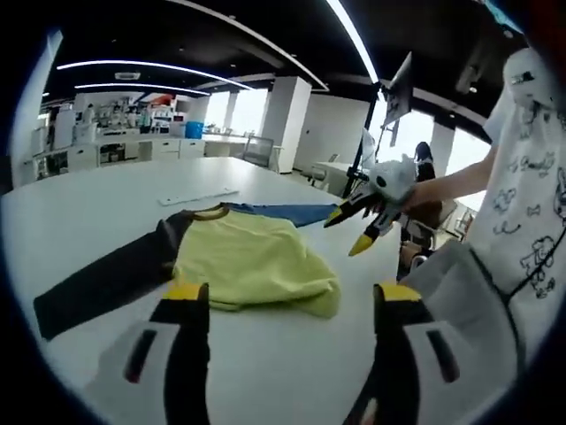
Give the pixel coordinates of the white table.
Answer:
(89,212)

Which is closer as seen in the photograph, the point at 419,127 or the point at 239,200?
the point at 239,200

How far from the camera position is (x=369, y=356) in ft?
0.589

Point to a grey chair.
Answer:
[460, 282]

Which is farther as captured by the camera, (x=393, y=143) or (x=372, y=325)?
(x=393, y=143)

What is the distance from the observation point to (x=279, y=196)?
0.724 metres

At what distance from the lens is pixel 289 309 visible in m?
0.249

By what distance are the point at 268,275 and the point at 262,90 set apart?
643.1 cm

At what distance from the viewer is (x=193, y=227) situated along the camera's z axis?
0.379m

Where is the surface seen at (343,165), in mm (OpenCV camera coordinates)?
(910, -709, 3040)

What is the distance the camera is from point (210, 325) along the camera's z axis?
0.618 feet

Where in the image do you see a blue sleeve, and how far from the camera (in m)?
[283, 212], 0.583 m

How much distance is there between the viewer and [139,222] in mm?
327

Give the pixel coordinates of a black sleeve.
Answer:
[102,286]

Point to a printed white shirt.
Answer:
(531, 178)

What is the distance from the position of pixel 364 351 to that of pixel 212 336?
0.678 feet

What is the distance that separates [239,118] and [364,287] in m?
6.656

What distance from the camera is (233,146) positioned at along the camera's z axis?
10.484 ft

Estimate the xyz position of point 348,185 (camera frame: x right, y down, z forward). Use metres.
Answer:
(0.363, -0.133, 1.130)

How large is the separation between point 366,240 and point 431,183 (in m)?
0.207

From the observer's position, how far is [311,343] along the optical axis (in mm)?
197

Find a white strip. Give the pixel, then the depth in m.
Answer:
[199,197], 0.533 m

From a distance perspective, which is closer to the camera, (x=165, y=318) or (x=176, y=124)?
(x=165, y=318)
